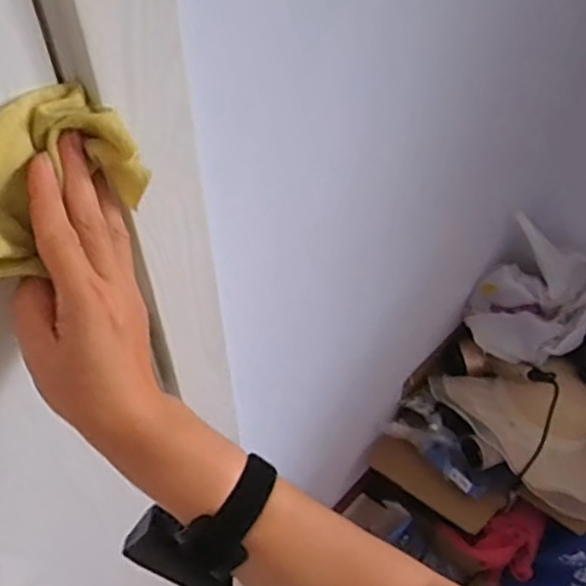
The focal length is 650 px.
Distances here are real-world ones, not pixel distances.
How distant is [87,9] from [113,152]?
68 millimetres

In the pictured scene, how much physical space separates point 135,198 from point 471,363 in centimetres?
98.9

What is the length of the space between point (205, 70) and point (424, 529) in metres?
0.977

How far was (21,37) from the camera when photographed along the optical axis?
1.067 feet

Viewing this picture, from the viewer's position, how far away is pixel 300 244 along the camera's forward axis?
1.316m

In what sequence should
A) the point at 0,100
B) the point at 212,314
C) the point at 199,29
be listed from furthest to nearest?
1. the point at 199,29
2. the point at 212,314
3. the point at 0,100

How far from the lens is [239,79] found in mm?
1182

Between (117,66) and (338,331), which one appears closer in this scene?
(117,66)

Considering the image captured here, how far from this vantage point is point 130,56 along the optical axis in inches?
14.21

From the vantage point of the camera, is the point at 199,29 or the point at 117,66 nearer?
the point at 117,66

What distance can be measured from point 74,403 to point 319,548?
159 mm

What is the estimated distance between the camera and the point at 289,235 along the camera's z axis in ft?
4.318

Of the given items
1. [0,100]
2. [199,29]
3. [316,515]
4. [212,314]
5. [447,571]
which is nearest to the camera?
[0,100]

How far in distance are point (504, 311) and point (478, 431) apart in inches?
9.63

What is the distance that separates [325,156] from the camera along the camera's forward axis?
1232 mm

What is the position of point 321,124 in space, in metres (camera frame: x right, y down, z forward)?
(0.052, -0.301, 1.198)

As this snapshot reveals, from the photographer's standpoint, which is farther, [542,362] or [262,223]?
[262,223]

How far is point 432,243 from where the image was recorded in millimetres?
1231

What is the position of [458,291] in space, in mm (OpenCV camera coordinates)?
(317, -2, 1233)

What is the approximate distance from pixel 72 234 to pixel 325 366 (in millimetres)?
1007

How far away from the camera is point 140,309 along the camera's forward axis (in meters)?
0.379

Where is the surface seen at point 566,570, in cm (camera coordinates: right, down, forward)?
(52.2, 52.8, 118.4)

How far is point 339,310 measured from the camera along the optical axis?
1.308m
